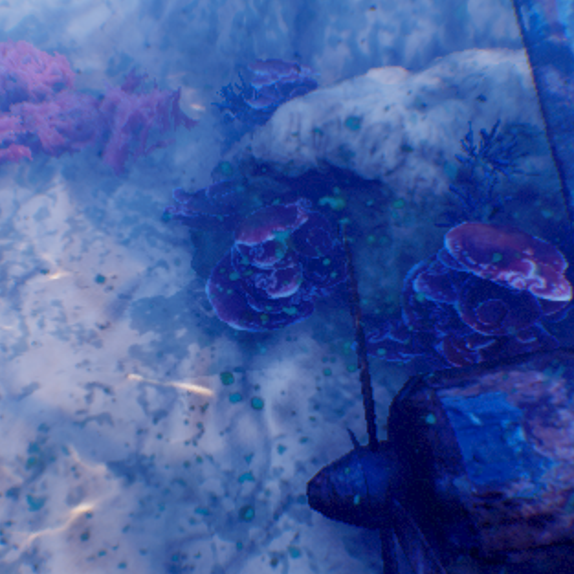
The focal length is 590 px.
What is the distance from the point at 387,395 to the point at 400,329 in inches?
27.2

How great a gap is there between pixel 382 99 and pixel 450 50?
6.34ft

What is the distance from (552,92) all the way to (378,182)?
1.71 metres

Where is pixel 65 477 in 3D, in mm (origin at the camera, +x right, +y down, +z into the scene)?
(-1825, 1560, 4588)

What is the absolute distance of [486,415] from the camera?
346cm

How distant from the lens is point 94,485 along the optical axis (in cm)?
457

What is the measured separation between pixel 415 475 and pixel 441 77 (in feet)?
15.8

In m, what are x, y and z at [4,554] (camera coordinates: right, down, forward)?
(-2.08, 1.96, 4.05)

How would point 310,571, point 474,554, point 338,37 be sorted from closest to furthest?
point 474,554 → point 310,571 → point 338,37

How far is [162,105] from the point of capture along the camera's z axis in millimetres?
7935

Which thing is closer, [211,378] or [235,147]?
[211,378]

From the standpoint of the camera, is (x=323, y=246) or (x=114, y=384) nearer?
(x=114, y=384)

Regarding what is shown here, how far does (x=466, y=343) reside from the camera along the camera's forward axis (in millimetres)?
4762

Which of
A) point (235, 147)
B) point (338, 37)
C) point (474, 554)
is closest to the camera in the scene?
point (474, 554)

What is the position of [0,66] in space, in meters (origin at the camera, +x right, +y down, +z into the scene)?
(-4.03, -3.07, 7.99)

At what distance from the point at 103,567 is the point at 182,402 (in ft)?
5.23

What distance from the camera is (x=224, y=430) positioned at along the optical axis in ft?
16.7

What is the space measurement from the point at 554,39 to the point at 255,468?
4.35m

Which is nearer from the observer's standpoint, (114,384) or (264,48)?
(114,384)

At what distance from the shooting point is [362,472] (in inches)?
152

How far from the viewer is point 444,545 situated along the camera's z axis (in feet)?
11.3

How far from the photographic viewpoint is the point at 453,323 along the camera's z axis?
16.3ft

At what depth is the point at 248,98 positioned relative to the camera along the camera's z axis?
7317 millimetres
